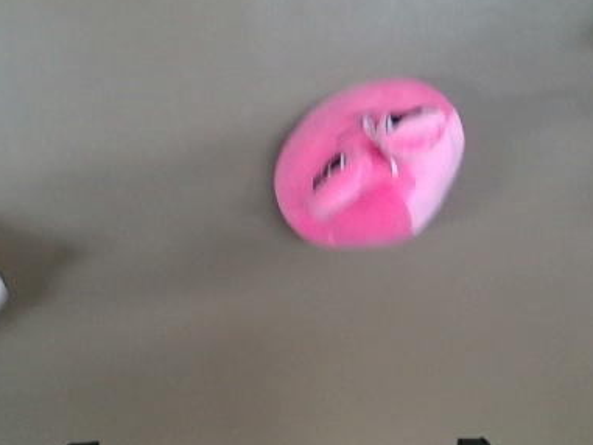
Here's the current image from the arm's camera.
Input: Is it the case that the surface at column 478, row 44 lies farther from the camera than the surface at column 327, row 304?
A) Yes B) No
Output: B
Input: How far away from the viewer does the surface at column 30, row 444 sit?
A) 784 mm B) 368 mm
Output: A
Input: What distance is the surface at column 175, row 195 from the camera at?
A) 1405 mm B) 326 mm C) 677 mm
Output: C
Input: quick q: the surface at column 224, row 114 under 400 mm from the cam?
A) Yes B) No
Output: B
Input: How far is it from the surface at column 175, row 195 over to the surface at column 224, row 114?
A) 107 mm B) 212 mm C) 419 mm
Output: A
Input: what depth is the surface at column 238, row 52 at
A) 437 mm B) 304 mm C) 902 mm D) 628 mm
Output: D
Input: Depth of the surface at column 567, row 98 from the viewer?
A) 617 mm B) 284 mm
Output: A
